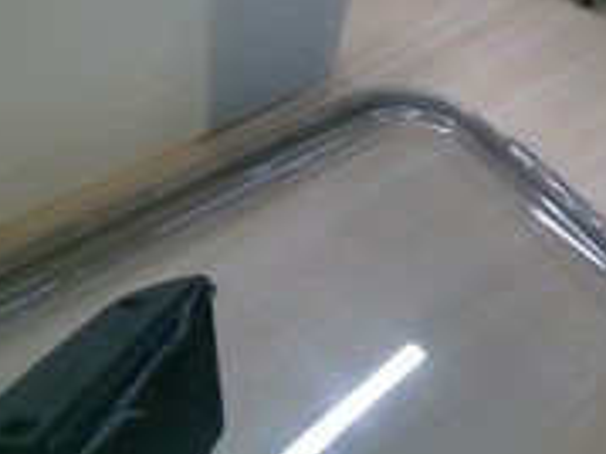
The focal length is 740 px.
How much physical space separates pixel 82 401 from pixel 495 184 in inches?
6.03

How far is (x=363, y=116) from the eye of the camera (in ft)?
0.702

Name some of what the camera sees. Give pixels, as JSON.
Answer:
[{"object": "clear lid", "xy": [458, 367]}]

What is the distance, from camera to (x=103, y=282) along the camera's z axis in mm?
175

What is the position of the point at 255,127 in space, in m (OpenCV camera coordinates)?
(-0.012, -0.027, 0.208)

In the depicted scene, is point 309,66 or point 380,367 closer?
point 380,367

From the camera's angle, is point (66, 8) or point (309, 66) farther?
point (309, 66)

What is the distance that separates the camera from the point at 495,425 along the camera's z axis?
16.0 centimetres

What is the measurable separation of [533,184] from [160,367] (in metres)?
0.147

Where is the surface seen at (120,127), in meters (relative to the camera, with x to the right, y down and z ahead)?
(-0.040, -0.022, 0.178)

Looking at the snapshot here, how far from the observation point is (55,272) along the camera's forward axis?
0.175 meters

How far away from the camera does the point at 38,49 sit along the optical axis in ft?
0.481

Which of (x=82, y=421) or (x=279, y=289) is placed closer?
(x=82, y=421)

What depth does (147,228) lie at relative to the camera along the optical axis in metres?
0.184

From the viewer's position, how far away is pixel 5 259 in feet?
0.577

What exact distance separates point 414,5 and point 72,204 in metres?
0.132

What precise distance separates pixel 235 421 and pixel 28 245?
6.2cm

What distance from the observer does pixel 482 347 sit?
0.172 m
